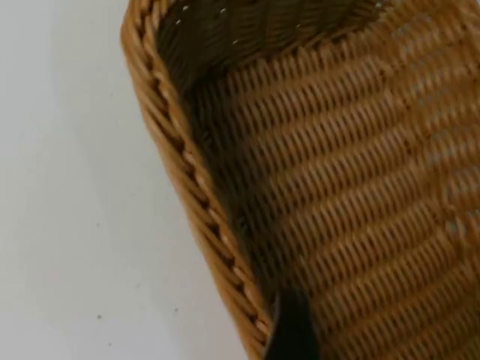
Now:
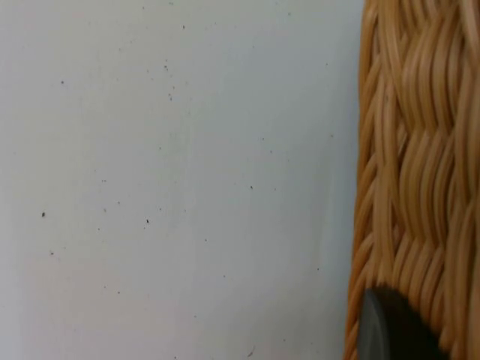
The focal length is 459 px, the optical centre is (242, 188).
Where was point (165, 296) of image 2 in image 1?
out of view
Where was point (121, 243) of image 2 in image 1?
[163, 328]
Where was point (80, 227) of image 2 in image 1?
[131, 320]
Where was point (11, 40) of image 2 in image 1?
[70, 201]
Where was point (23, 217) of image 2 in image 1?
[90, 318]
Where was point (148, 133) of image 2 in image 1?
[169, 243]
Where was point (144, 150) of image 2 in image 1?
[169, 255]
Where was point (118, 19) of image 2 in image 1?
[137, 171]
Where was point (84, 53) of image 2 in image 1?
[117, 198]
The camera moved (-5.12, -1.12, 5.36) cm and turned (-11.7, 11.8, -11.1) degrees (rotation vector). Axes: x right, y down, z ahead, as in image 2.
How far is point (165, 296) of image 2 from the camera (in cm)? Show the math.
In image 1: out of view, so can't triangulate
Depth ≈ 19.4 cm
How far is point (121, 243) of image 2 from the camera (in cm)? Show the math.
In image 1: (163, 328)
Lens distortion: small
With the camera's turn undone = (163, 328) rotated by (11.7, -11.8, 11.1) degrees = (48, 209)
Shift in x = 48 - 121 = -73 px
Pixels from centre = 48 - 242 = -194 px
Depth = (focal length * move right - pixels from centre * move ahead) / shift = (459 * (-5.12) - (-194) * 5.36) / (-73) = (-2350.08 - (-1039.84)) / (-73) = -1310.24 / (-73) = 17.9 cm
